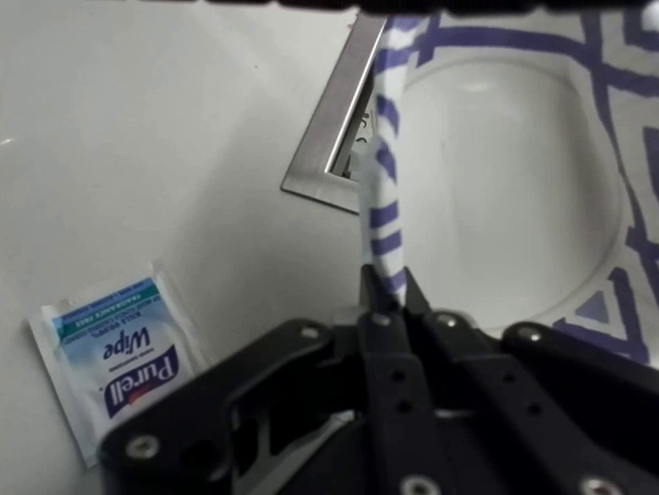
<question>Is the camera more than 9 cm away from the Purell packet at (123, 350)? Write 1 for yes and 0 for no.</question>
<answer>1</answer>
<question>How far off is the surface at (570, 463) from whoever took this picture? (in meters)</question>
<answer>0.08</answer>
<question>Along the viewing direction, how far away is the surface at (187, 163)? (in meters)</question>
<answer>0.23</answer>
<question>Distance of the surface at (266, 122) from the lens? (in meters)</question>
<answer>0.25</answer>
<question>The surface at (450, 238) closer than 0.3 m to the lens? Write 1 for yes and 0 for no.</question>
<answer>1</answer>
